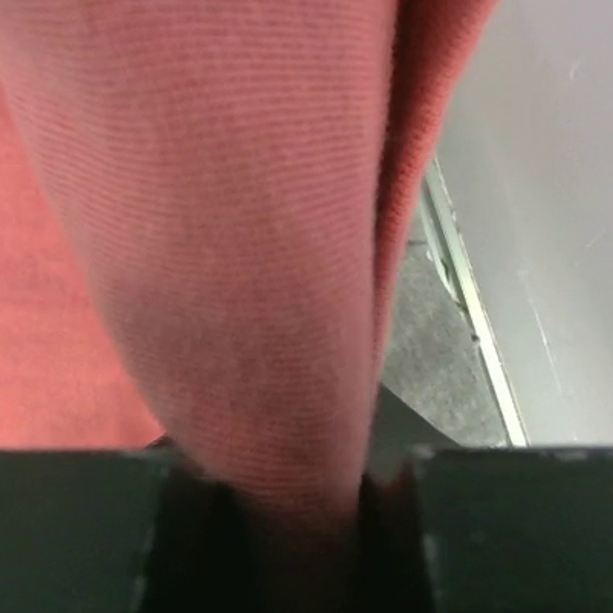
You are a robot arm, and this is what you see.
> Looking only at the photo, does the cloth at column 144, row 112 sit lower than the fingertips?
No.
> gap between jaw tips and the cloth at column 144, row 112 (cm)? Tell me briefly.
About 10.0 cm.
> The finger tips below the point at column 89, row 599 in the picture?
No.
